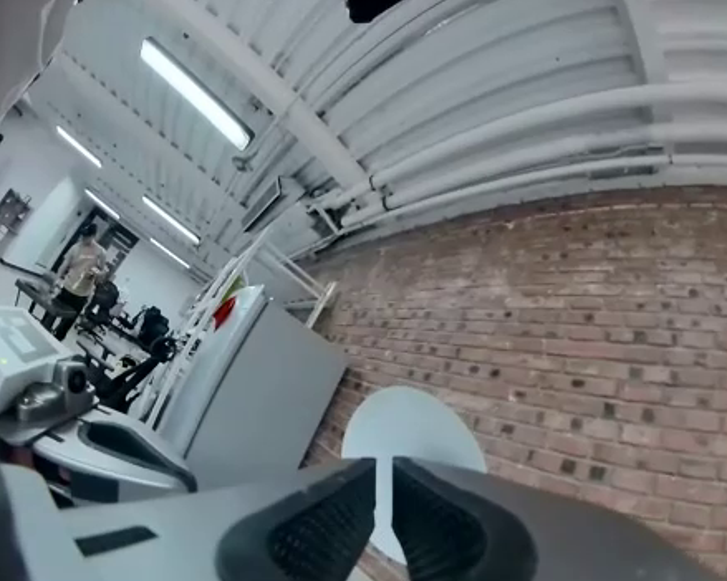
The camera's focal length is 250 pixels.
checking depth order, pixel (280, 182) or pixel (444, 350) nearer the camera?
pixel (444, 350)
Find the distance between pixel (252, 437) and pixel (529, 431). Give it in metres.
0.968 m
How far from the camera would you say pixel (252, 437) is? Give it in metres.
0.820 m
Between pixel (179, 163) and pixel (568, 242), which is nearer the lens?
pixel (568, 242)
How far are pixel (568, 242) and pixel (280, 182) from each other? Give it in metres.
2.140 m
Estimate the distance from the camera to pixel (284, 350). Give it in metres.
0.944 m
At what distance from the camera does pixel (529, 431) appear? Give it in metres.
0.553 m
